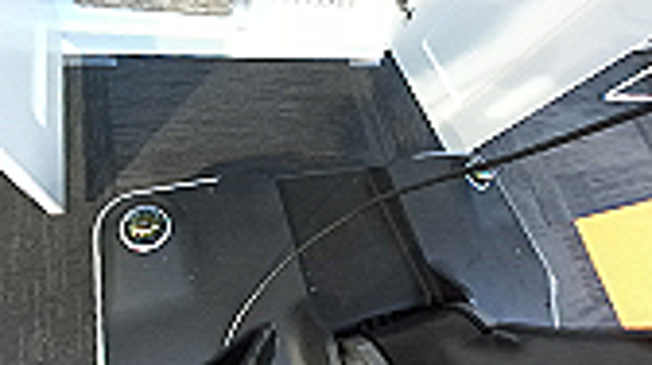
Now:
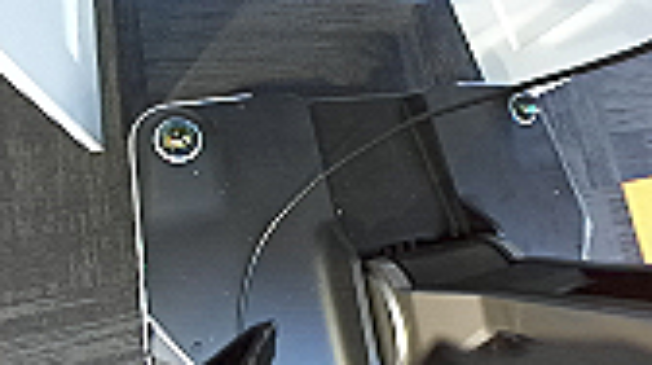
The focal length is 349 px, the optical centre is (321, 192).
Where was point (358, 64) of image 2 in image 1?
[324, 137]
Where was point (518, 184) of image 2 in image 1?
[482, 247]
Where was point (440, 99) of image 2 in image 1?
[401, 170]
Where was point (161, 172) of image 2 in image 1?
[126, 262]
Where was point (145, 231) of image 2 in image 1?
[107, 327]
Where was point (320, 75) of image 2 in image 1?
[288, 149]
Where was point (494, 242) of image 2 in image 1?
[467, 311]
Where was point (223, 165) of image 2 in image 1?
[192, 249]
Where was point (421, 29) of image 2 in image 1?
[379, 103]
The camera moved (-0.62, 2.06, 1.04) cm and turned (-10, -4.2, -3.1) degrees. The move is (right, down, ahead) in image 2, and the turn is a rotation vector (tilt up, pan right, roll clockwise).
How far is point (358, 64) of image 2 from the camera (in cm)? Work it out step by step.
Match in image 1: (324, 137)
Lens distortion: small
With the camera's turn undone = (324, 137) rotated by (10, 4.2, 3.1) degrees = (355, 73)
Disparity in y = 73 - 64 = 9 px, too small to triangulate
Depth ≈ 84.3 cm
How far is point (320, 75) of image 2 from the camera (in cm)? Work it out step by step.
Match in image 1: (288, 149)
Lens distortion: small
With the camera's turn undone = (288, 149) rotated by (10, 4.2, 3.1) degrees = (317, 84)
Disparity in y = 84 - 75 = 9 px, too small to triangulate
Depth ≈ 80.6 cm
